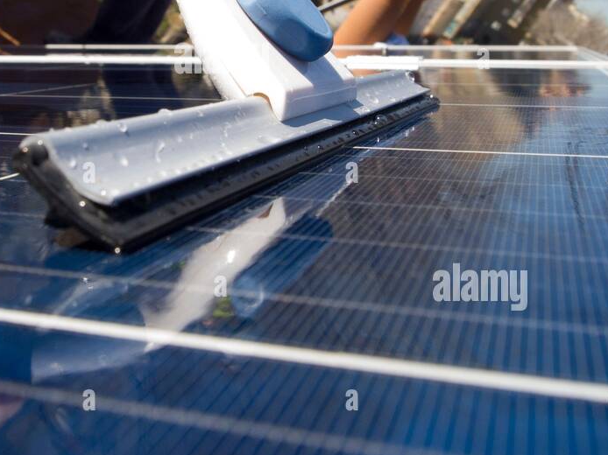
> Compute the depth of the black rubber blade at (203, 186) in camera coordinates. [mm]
Estimated at 659 millimeters.
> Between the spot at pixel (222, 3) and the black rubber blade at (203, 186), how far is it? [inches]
Around 7.6 inches, point to point.
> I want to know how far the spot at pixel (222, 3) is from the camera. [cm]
About 81.5 centimeters.
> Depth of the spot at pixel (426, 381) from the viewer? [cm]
I'd say 47.5 centimeters.
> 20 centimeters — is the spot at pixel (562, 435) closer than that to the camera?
No
